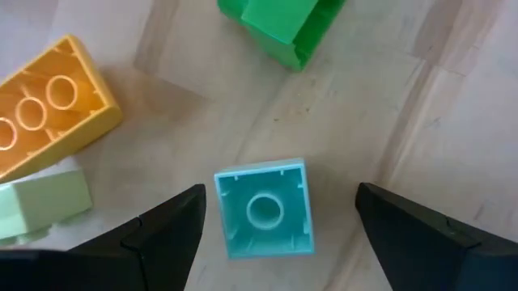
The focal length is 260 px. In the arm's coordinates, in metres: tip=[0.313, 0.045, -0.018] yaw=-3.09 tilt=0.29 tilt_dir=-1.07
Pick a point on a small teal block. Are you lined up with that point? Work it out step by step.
Small teal block: at (265, 208)
Spot straight below the gripper: (285, 193)
Gap right in the image ≈ -0.006 m
Gap up in the image ≈ -0.001 m
Image right, in the arm's axes = (cos(yaw), sin(yaw)) = (cos(-3.09), sin(-3.09)) = (-0.999, -0.052)
Image up, in the arm's axes = (-sin(yaw), cos(yaw)) = (0.052, -0.999)
Move = gap right × image right + gap up × image up = -0.006 × (-0.999, -0.052) + (-0.001) × (0.052, -0.999) = (0.006, 0.001) m
Target = tip + move = (0.313, 0.045) + (0.006, 0.001) = (0.319, 0.046) m
Length of the move = √(0.006² + 0.001²) = 0.006 m
Lined up (within 0.02 m)? 0.006 < 0.02, so yes
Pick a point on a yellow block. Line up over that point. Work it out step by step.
Yellow block: at (49, 102)
Spot straight below the gripper: (285, 193)
Gap right in the image ≈ -0.088 m
Gap up in the image ≈ 0.039 m
Image right, in the arm's axes = (cos(yaw), sin(yaw)) = (cos(-3.09), sin(-3.09)) = (-0.999, -0.052)
Image up, in the arm's axes = (-sin(yaw), cos(yaw)) = (0.052, -0.999)
Move = gap right × image right + gap up × image up = -0.088 × (-0.999, -0.052) + 0.039 × (0.052, -0.999) = (0.090, -0.034) m
Target = tip + move = (0.313, 0.045) + (0.090, -0.034) = (0.403, 0.011) m
Length of the move = √(0.090² + (-0.034)²) = 0.096 m
Lined up to begin with (within 0.02 m)? 0.096 ≥ 0.02, so no
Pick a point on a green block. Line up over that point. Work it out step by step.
Green block: at (285, 23)
Spot straight below the gripper: (285, 193)
Gap right in the image ≈ 0.002 m
Gap up in the image ≈ 0.058 m
Image right, in the arm's axes = (cos(yaw), sin(yaw)) = (cos(-3.09), sin(-3.09)) = (-0.999, -0.052)
Image up, in the arm's axes = (-sin(yaw), cos(yaw)) = (0.052, -0.999)
Move = gap right × image right + gap up × image up = 0.002 × (-0.999, -0.052) + 0.058 × (0.052, -0.999) = (0.001, -0.058) m
Target = tip + move = (0.313, 0.045) + (0.001, -0.058) = (0.314, -0.013) m
Length of the move = √(0.001² + (-0.058)²) = 0.058 m
Lined up to begin with (within 0.02 m)? 0.058 ≥ 0.02, so no
